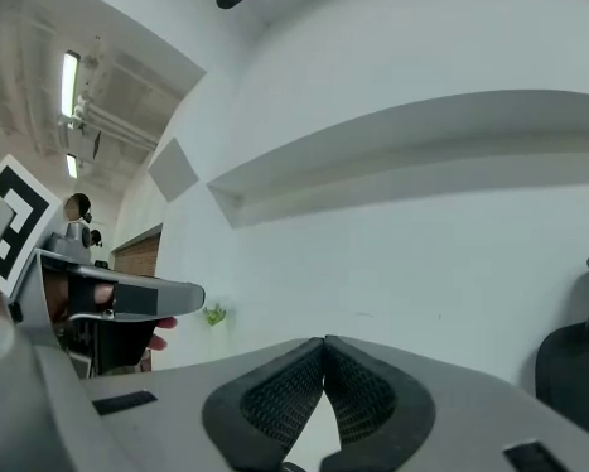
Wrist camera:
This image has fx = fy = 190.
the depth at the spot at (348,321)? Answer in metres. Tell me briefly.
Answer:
Around 0.438 m.
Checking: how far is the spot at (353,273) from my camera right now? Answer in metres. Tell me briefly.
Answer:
The depth is 0.462 m.
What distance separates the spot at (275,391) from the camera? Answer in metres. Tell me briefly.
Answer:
Depth: 0.066 m.
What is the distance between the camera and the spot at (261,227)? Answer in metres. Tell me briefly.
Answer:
About 0.706 m from the camera.
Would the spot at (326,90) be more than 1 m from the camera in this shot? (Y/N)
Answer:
N
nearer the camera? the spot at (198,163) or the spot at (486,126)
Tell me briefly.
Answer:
That's the spot at (486,126).
